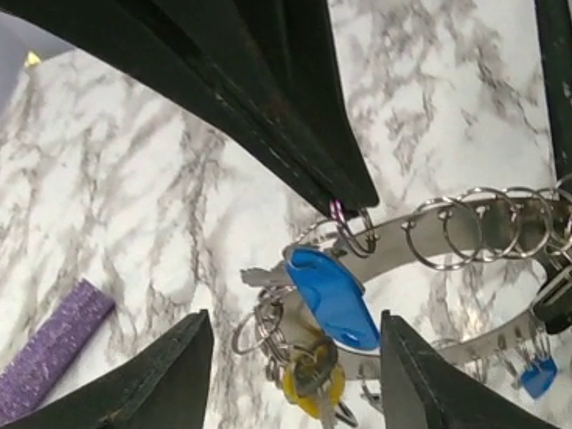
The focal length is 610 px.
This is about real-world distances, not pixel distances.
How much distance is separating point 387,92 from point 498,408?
490 mm

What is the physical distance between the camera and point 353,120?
0.554 meters

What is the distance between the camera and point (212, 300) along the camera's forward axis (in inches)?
20.35

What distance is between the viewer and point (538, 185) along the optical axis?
432 mm

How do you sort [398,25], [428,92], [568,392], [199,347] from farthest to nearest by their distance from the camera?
[398,25], [428,92], [568,392], [199,347]

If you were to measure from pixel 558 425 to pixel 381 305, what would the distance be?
0.145m

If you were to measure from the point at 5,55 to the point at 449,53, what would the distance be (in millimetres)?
683

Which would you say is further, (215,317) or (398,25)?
(398,25)

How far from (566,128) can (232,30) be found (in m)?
0.377

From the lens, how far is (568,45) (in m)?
0.489

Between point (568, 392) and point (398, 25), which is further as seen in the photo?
point (398, 25)

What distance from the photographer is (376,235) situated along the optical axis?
17.8 cm

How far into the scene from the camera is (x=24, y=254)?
683mm

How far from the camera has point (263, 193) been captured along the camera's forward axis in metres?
0.557

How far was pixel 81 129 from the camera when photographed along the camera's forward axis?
30.08 inches

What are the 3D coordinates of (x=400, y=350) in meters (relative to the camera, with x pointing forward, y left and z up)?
(0.118, -0.023, -0.027)

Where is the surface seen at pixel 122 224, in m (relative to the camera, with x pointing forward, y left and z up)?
(0.629, 0.166, -0.011)

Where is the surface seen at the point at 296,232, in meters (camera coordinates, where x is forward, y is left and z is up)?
(0.514, -0.009, -0.015)

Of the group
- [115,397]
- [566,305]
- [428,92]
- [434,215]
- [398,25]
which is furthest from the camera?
[398,25]

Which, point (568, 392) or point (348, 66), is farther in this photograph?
point (348, 66)

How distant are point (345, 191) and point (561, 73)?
0.385m

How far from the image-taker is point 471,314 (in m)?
0.401

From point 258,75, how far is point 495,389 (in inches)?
11.57
